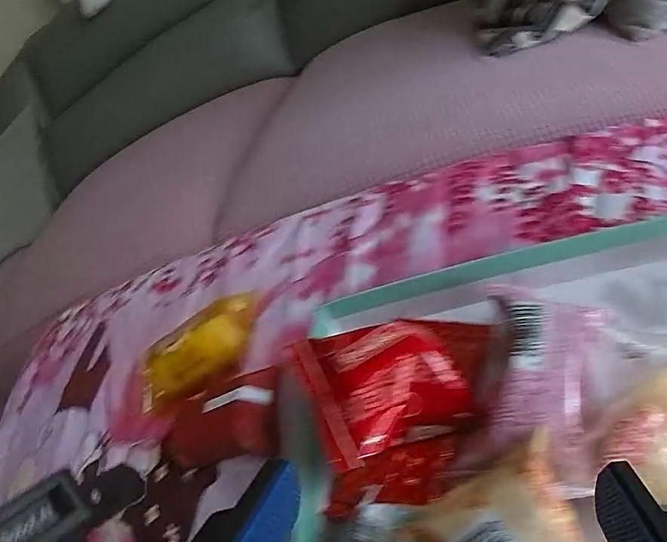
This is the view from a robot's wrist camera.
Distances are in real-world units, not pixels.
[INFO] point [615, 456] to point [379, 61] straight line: 60.1 centimeters
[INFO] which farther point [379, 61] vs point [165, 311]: point [379, 61]
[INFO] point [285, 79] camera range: 93.8 centimeters
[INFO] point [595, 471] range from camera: 12.4 centimeters
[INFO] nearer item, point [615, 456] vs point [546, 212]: point [615, 456]
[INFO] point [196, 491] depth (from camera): 26.8 centimeters
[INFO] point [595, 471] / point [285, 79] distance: 96.4 centimeters
